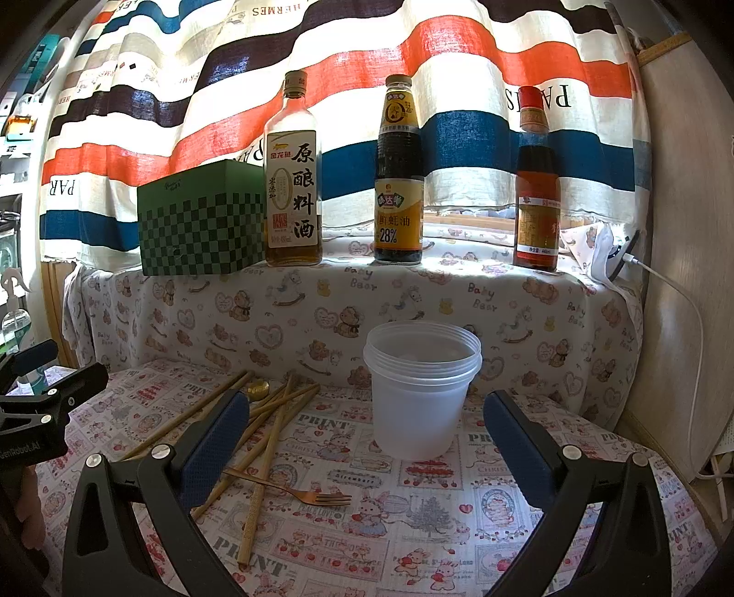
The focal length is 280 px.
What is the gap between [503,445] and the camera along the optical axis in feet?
0.269

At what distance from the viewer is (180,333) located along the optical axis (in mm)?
345

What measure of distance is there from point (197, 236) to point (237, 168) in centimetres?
9.3

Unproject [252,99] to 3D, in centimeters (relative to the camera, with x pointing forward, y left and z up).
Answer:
(31.6, 17.5, 32.2)

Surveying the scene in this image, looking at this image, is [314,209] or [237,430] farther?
[314,209]

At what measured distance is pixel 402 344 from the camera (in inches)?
10.20

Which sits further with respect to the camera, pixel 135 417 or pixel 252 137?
pixel 252 137

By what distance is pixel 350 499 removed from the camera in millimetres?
174

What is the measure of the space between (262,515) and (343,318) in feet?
0.705

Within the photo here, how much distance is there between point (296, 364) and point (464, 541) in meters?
0.267

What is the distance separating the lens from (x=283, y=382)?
13.41 inches

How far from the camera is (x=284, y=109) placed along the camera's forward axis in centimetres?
27.4

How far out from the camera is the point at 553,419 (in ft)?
0.840

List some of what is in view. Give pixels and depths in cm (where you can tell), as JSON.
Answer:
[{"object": "red-capped bottle", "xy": [537, 184], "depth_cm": 27.7}, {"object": "cooking wine bottle", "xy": [294, 179], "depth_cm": 28.8}, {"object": "dark sauce bottle", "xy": [398, 179], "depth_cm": 29.3}, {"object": "white cable", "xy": [696, 307]}, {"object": "translucent plastic cup", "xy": [420, 391], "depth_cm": 19.1}, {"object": "gold fork", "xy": [303, 494], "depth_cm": 18.0}]

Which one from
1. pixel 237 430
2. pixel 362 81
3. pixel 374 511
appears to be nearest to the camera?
pixel 237 430

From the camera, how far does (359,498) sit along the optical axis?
0.593 ft

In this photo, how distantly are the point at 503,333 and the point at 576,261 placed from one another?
0.209m

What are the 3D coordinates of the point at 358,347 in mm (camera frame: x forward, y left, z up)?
(318, 10, -43)
